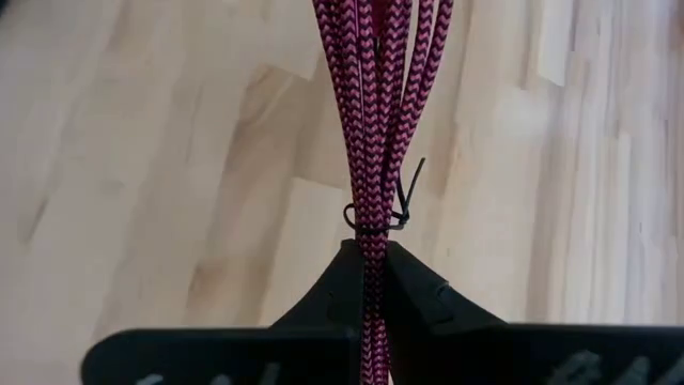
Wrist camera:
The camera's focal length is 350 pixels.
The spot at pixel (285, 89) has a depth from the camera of 0.27m.
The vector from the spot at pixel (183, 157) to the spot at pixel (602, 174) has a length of 0.44m.
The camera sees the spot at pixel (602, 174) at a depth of 0.39m.
